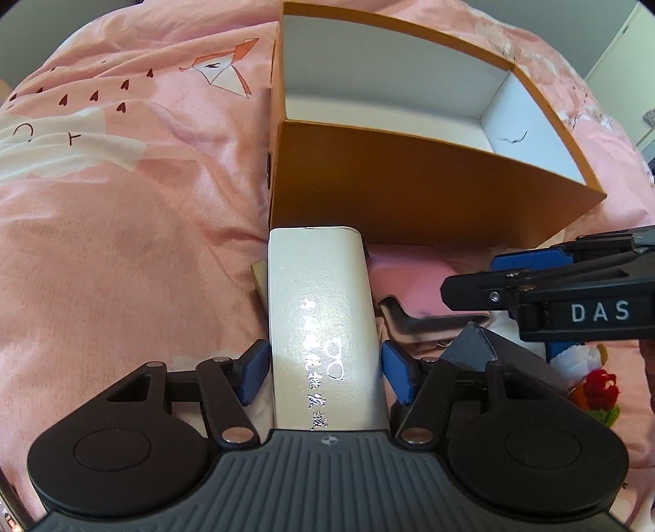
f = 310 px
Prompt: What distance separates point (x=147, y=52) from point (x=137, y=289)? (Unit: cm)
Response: I'd say 31.5 centimeters.

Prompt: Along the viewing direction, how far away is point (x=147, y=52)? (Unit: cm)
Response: The camera is 23.8 centimeters from point (x=147, y=52).

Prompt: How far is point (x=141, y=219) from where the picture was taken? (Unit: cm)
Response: It's roughly 14.4 centimeters from the lens.

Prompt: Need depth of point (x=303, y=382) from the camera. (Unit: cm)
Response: The depth is 11.8 centimeters.

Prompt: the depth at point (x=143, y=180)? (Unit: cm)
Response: Roughly 17.0 centimeters.

